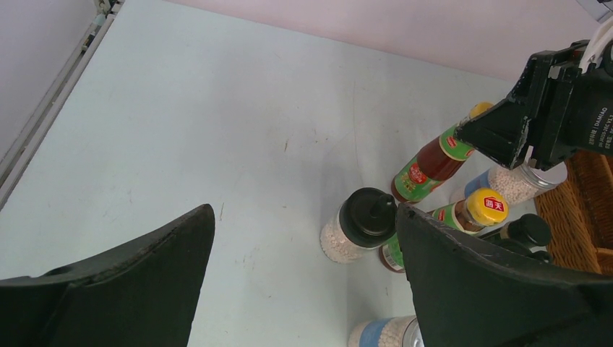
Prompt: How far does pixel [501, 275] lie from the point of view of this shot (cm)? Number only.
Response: 6.9

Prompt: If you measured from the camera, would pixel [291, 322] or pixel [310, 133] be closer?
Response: pixel [291, 322]

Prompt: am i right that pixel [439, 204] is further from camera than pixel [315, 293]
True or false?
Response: True

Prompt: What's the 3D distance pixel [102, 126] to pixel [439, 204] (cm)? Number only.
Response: 50.9

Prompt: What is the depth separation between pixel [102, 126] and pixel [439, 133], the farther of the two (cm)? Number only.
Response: 12.5

